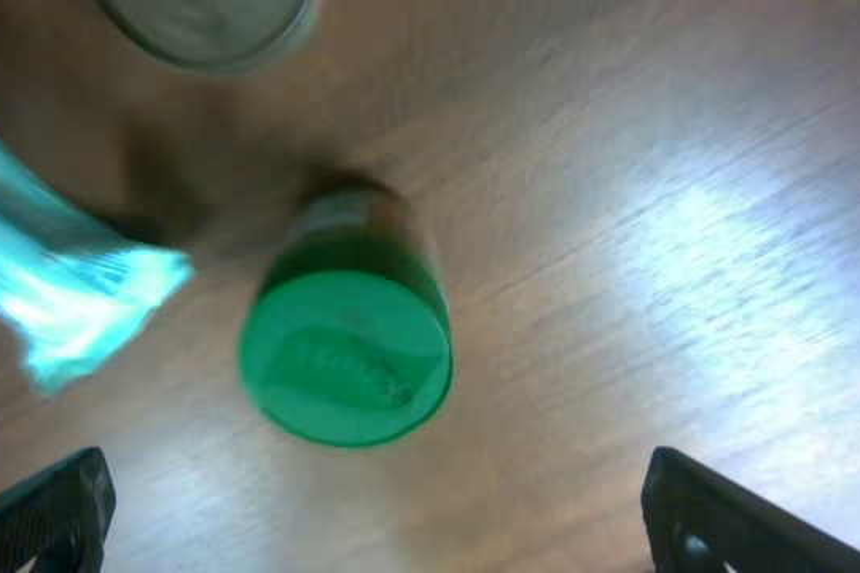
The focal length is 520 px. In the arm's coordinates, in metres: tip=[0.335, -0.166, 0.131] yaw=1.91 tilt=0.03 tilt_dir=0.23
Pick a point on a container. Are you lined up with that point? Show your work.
Container: pixel (347, 339)
Where the gripper would land: (382, 319)
Gap right in the picture ≈ -0.010 m
Gap up in the picture ≈ -0.007 m
Picture right, in the arm's axes = (cos(yaw), sin(yaw)) = (cos(1.91), sin(1.91)) = (-0.333, 0.943)
Picture up, in the arm's axes = (-sin(yaw), cos(yaw)) = (-0.943, -0.333)
Move = gap right × picture right + gap up × picture up = -0.010 × (-0.333, 0.943) + (-0.007) × (-0.943, -0.333) = (0.010, -0.007) m
Target = tip + move = (0.335, -0.166) + (0.010, -0.007) = (0.345, -0.173) m
Length of the move = √(0.010² + (-0.007)²) = 0.012 m
Lined up (within 0.02 m)? 0.012 < 0.02, so yes
